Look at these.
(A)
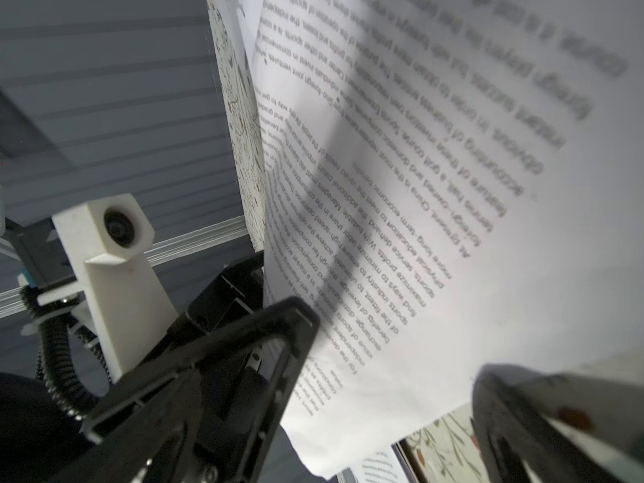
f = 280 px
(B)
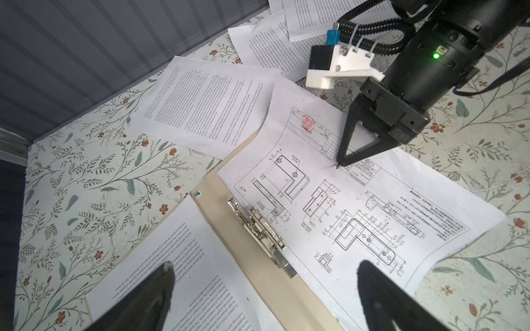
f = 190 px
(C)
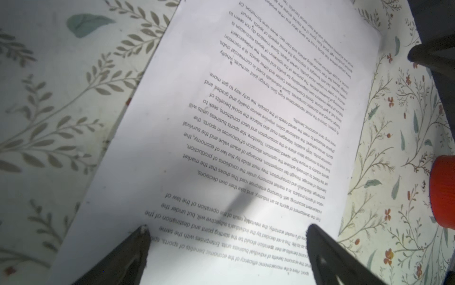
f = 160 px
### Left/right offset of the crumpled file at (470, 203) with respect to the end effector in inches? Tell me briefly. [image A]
Close to 1.5 in right.

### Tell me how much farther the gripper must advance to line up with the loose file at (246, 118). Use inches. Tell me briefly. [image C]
About 2.4 in.

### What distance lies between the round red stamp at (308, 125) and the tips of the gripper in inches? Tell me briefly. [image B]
The fingertips are 10.2 in from the round red stamp at (308, 125).

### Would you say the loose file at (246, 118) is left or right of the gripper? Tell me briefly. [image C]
The loose file at (246, 118)? right.

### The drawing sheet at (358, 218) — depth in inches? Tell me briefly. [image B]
Roughly 10.2 in.

